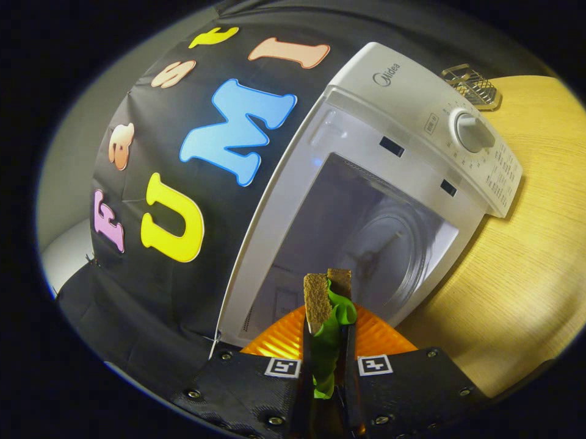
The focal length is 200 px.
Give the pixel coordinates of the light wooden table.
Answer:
[543, 244]

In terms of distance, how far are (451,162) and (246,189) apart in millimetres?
559

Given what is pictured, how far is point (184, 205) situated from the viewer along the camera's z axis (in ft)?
2.072

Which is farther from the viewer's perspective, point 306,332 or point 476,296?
point 476,296

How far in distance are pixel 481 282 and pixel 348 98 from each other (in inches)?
9.39

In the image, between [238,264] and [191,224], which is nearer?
[238,264]

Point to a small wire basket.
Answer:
(472, 85)

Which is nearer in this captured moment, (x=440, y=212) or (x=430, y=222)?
(x=440, y=212)

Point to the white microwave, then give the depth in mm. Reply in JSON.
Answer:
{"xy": [421, 97], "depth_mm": 93}

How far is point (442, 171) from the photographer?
0.130m

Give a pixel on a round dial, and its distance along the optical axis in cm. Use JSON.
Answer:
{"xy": [472, 131], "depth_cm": 9.1}

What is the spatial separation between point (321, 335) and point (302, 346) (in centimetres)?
1.6

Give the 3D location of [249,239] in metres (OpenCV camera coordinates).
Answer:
(-0.034, 0.018, 0.155)

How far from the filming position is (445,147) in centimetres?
10.7

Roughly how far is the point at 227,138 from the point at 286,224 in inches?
21.54

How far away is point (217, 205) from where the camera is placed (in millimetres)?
623

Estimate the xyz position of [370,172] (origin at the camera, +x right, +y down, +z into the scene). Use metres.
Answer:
(0.057, -0.041, 0.138)

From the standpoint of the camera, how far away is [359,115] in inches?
4.70

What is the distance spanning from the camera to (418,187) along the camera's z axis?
142 millimetres

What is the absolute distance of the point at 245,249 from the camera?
15.8 centimetres

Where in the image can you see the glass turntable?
(387, 244)

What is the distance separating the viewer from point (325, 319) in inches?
3.93
